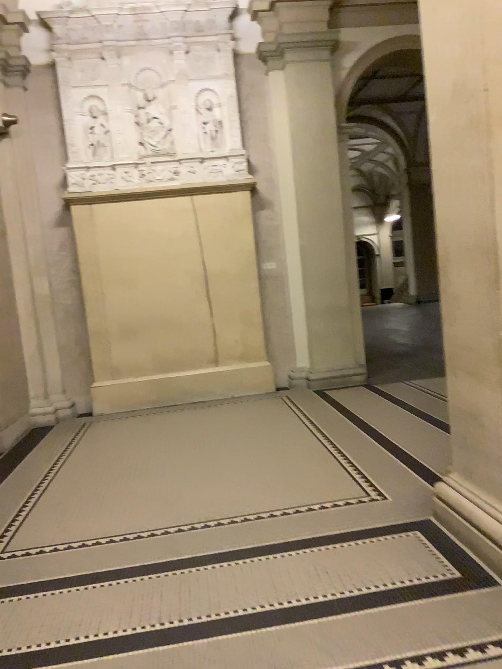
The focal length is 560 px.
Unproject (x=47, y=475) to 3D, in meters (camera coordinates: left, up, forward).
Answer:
(1.62, -1.18, 4.43)

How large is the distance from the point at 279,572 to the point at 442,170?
6.84ft

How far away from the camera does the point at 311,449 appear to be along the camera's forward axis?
4.47 metres

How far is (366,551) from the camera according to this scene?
9.20ft

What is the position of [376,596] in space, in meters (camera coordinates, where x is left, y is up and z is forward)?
(-0.55, -1.17, 2.42)

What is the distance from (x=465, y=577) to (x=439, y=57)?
2375 millimetres

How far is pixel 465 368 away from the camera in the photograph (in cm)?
266

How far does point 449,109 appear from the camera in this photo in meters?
2.56

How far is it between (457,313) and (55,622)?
7.61ft

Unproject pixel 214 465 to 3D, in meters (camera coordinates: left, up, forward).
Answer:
(0.28, -1.07, 4.32)

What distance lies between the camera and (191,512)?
351 cm

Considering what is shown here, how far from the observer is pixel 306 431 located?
496 cm

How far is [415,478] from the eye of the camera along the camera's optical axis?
3688mm

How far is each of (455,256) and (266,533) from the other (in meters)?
1.80

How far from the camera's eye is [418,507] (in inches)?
128

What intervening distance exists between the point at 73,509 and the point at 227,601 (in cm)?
164

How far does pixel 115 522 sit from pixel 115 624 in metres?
1.10

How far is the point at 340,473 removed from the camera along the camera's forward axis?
3902 mm
